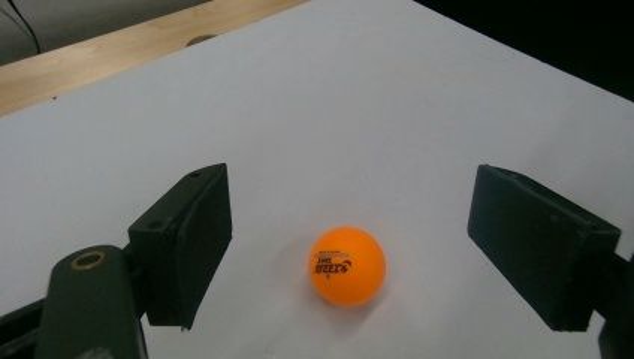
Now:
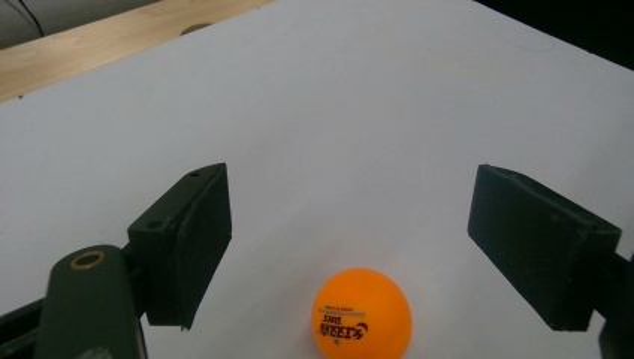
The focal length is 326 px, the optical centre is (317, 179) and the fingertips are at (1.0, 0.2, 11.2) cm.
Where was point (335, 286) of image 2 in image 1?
[326, 238]
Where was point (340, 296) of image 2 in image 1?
[330, 244]
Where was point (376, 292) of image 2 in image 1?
[357, 240]
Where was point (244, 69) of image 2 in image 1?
[245, 75]
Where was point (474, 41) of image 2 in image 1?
[445, 51]
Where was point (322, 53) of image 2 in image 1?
[314, 62]
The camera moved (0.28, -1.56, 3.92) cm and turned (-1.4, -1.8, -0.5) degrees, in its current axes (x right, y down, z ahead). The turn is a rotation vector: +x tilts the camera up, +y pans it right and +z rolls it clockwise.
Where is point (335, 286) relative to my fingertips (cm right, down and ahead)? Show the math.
Same point in image 1: (326, 238)
Lens distortion: small
Corrected for the turn = (326, 238) rotated by (1.4, 1.8, 0.5) degrees = (336, 230)
Shift in y = 230 − 286 = -56 px
Pixels from centre = 230 − 179 = 51 px
Depth = (focal length × move down − pixels from centre × move ahead) / shift = (326 × (-1.56) − 51 × 3.92) / (-56) = (-508.56 − 199.92) / (-56) = -708.48 / (-56) = 12.7 cm
Right of the camera = (x − centre x) × depth / focal length = (335 − 317) × 12.7 / 326 = 0.7 cm
Down from the camera = (y − centre y) × depth / focal length = (286 − 179) × 12.7 / 326 = 4.2 cm
Offset = (right, down, depth) − fingertips = (0.7, 4.2, 12.7) − (1.0, 0.2, 11.2) = (-0.3, 4.0, 1.5) cm
Between the fingers? no
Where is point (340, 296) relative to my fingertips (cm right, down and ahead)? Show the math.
Same point in image 1: (330, 244)
Lens distortion: small
Corrected for the turn = (330, 244) rotated by (1.4, 1.8, 0.5) degrees = (340, 236)
Shift in y = 236 − 296 = -60 px
Pixels from centre = 236 − 179 = 57 px
Depth = (focal length × move down − pixels from centre × move ahead) / shift = (326 × (-1.56) − 57 × 3.92) / (-60) = (-508.56 − 223.44) / (-60) = -732 / (-60) = 12.2 cm
Right of the camera = (x − centre x) × depth / focal length = (340 − 317) × 12.2 / 326 = 0.9 cm
Down from the camera = (y − centre y) × depth / focal length = (296 − 179) × 12.2 / 326 = 4.4 cm
Offset = (right, down, depth) − fingertips = (0.9, 4.4, 12.2) − (1.0, 0.2, 11.2) = (-0.1, 4.2, 1.0) cm
Between the fingers? no
